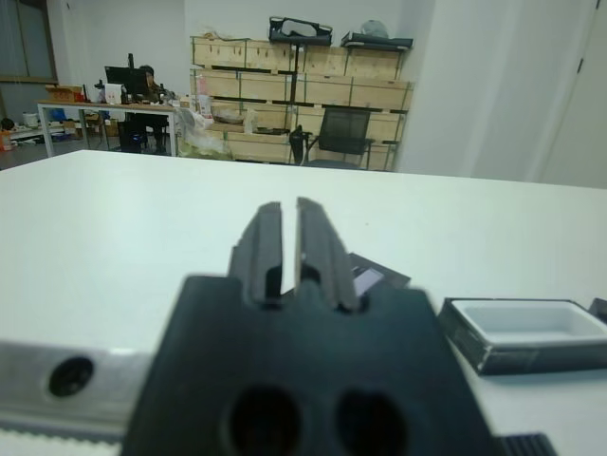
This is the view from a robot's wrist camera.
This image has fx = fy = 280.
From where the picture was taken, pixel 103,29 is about 3.46 m away.
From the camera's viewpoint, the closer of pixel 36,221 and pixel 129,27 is pixel 36,221.
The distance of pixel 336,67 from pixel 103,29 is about 2.97 m.
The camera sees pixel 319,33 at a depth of 2.91 m.
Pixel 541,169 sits 2.89 m from the camera.
